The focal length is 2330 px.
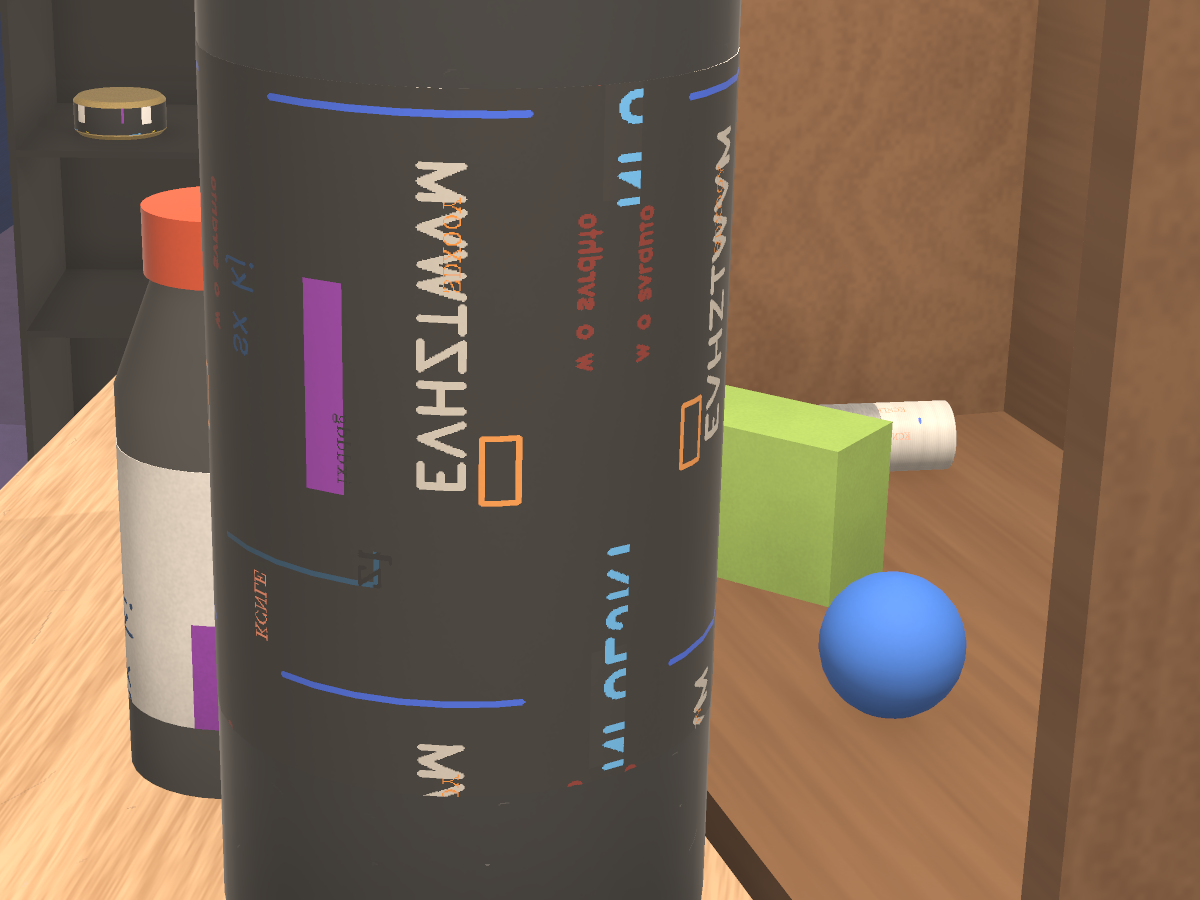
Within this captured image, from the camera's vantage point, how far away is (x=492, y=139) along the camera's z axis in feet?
1.119

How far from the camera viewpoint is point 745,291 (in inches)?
24.82

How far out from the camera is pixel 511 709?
0.372m

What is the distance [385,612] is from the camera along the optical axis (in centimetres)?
36.7

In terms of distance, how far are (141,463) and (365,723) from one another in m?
0.091

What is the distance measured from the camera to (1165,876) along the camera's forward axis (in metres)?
0.317

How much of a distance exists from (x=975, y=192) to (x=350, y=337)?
1.071 ft

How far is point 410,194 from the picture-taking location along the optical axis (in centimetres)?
34.4

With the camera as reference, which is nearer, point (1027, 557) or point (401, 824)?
point (401, 824)

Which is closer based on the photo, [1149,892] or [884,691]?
[1149,892]

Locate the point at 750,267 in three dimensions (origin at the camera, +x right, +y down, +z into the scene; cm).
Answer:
(4.1, -4.9, 62.9)

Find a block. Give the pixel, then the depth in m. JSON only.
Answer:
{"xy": [801, 495], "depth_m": 0.526}

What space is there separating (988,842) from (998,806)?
15 mm

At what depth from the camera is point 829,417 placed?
0.540 m

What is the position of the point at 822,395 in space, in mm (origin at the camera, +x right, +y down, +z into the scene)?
(62, -15, 648)

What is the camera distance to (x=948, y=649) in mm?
463

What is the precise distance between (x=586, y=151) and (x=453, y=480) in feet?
0.179

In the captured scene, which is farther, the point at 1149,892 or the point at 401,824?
the point at 401,824
